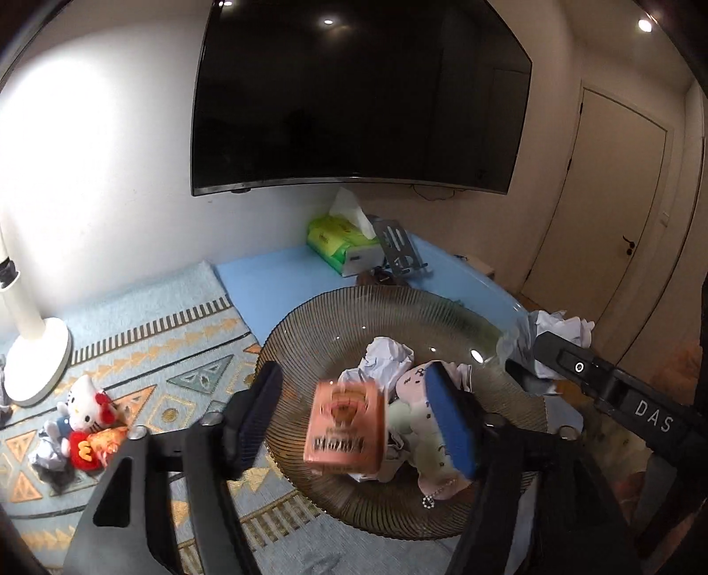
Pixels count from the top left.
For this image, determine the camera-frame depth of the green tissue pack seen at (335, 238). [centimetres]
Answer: I'd estimate 45.1 centimetres.
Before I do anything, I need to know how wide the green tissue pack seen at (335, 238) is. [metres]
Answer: 0.081 metres wide.
